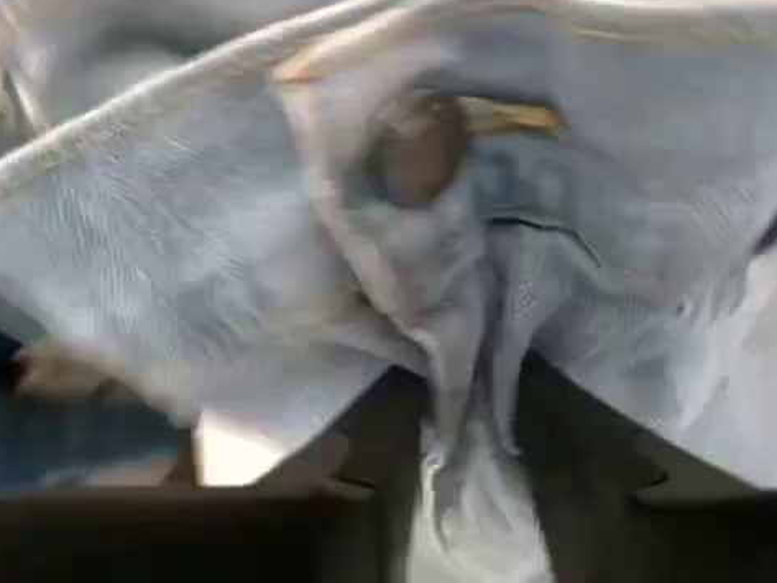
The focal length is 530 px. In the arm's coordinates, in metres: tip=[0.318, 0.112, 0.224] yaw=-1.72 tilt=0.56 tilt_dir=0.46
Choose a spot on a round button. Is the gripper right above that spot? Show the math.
Round button: at (414, 148)
Where the gripper would land: (471, 380)
Gap right in the picture ≈ -0.005 m
Gap up in the picture ≈ 0.043 m
Picture right, in the arm's axes = (cos(yaw), sin(yaw)) = (cos(-1.72), sin(-1.72)) = (-0.149, -0.989)
Picture up, in the arm's axes = (-sin(yaw), cos(yaw)) = (0.989, -0.149)
Move = gap right × picture right + gap up × picture up = -0.005 × (-0.149, -0.989) + 0.043 × (0.989, -0.149) = (0.043, -0.001) m
Goal = tip + move = (0.318, 0.112) + (0.043, -0.001) = (0.361, 0.111) m
Length of the move = √(0.043² + (-0.001)²) = 0.043 m
Lined up (within 0.02 m)? 0.043 ≥ 0.02, so no
